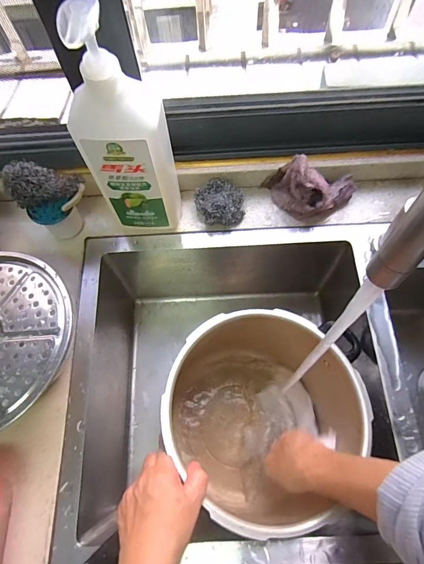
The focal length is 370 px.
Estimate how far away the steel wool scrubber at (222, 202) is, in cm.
54.7
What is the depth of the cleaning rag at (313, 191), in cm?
52.6
